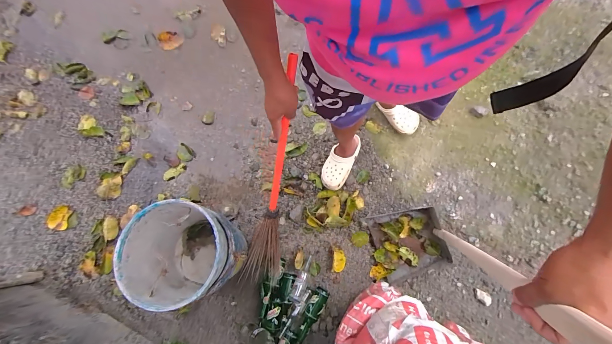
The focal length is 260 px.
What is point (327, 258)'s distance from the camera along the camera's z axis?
121.9 centimetres

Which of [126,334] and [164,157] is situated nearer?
[126,334]

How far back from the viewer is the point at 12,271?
1.163m

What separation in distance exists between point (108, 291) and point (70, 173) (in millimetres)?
646

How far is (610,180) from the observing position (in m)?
0.271

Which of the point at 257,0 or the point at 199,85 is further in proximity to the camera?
the point at 199,85

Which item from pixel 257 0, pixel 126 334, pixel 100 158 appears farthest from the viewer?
pixel 100 158

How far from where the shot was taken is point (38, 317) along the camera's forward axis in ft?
3.250

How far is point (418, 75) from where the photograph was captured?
0.288m

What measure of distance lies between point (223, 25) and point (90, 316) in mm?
1643

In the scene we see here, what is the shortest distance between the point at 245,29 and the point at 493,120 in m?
1.278

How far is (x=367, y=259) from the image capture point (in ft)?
3.972

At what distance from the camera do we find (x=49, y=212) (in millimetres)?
1298

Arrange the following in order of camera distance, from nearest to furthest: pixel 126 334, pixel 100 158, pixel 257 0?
pixel 257 0, pixel 126 334, pixel 100 158

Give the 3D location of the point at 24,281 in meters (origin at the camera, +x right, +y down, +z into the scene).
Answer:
(-1.215, 0.474, 1.128)

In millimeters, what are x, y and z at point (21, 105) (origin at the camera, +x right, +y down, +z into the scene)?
(-1696, -396, 1554)

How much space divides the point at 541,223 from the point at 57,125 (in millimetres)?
2497

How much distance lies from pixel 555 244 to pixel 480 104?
0.703 m

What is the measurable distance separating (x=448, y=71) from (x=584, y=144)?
1384mm

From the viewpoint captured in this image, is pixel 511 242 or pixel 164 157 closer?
pixel 511 242

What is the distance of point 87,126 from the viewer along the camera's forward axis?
1447mm

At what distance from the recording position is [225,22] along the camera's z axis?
5.237 feet

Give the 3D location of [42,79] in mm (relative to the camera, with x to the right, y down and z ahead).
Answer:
(-1590, -557, 1576)
